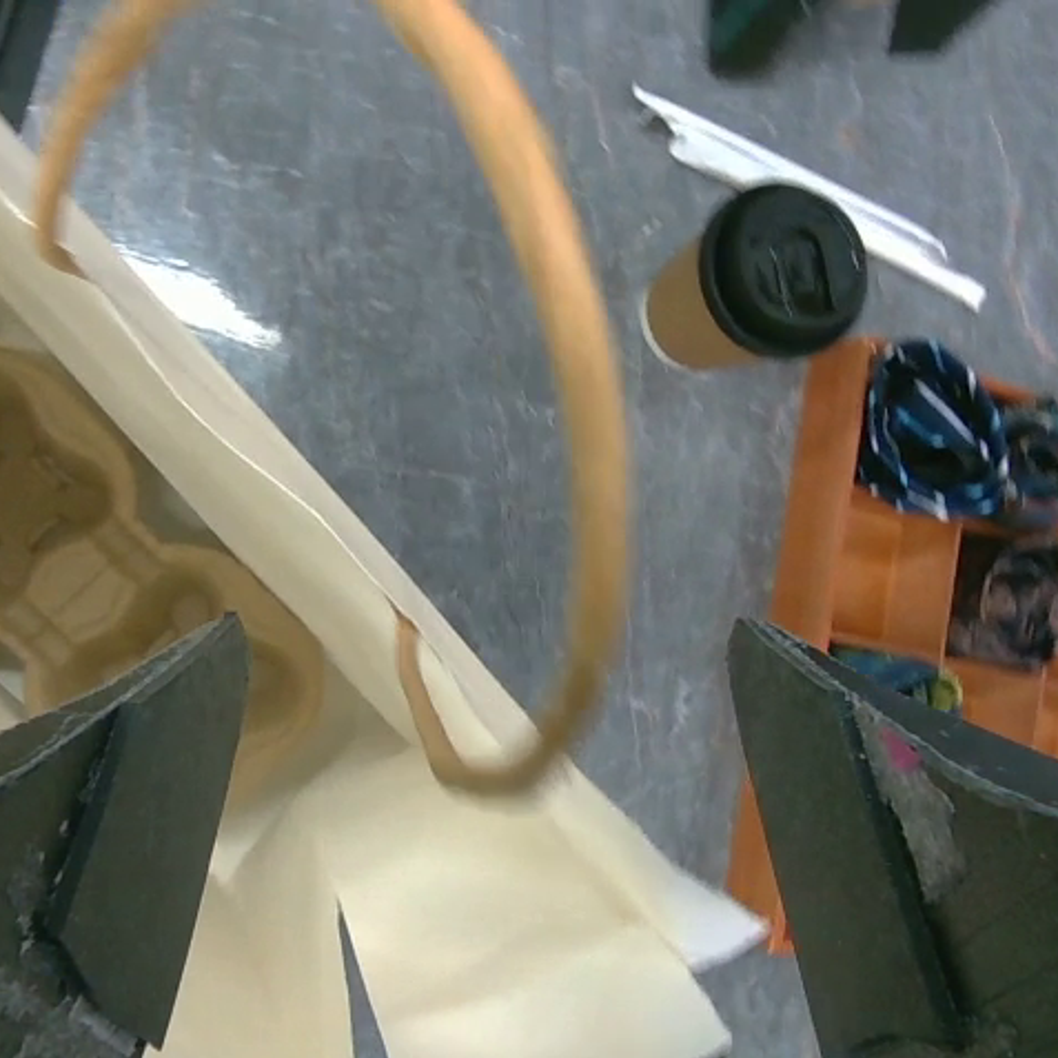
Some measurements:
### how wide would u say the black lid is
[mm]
83 mm.

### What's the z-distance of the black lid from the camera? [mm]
405 mm.

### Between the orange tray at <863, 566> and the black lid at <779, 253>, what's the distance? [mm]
226 mm.

